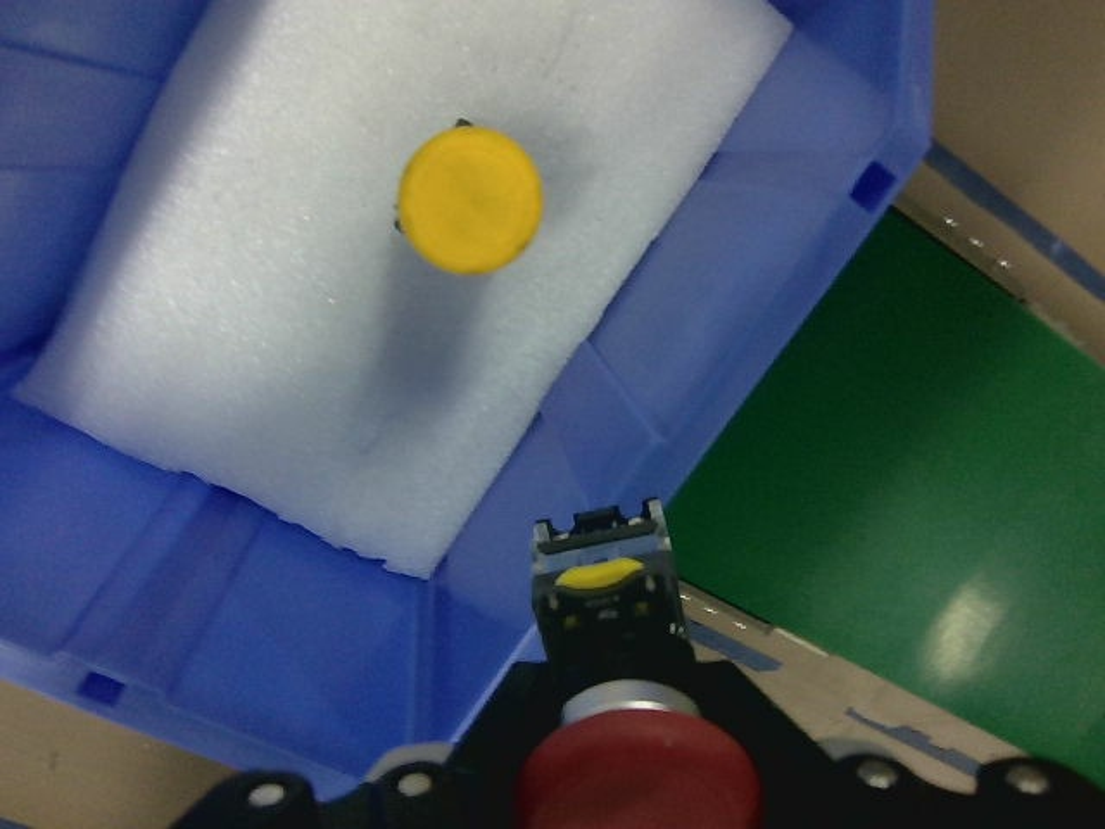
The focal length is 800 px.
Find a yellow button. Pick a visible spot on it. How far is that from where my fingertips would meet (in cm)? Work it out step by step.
Where the fingertips would meet: pixel (619, 704), depth ~ 16.0 cm
Yellow button: pixel (470, 189), depth ~ 20.9 cm
Ahead = object depth - fingertip depth = 20.9 - 16.0 = 4.9 cm
Right of the fingertips ~ -3.5 cm
Down from the fingertips ~ -11.7 cm
Straight-line distance = sqrt(ahead**2 + right**2 + down**2) = sqrt(4.9**2 + (-3.5)**2 + (-11.7)**2) = 13.2 cm
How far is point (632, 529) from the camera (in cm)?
17.0
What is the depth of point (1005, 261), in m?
0.359
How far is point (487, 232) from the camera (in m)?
0.213
